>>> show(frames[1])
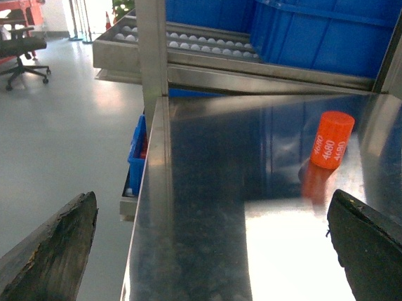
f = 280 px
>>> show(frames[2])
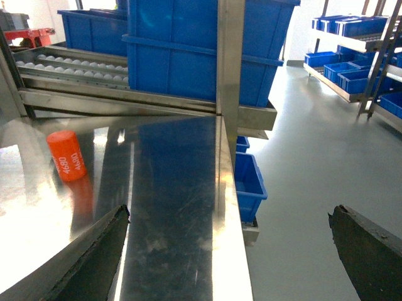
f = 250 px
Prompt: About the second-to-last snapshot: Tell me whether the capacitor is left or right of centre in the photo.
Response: right

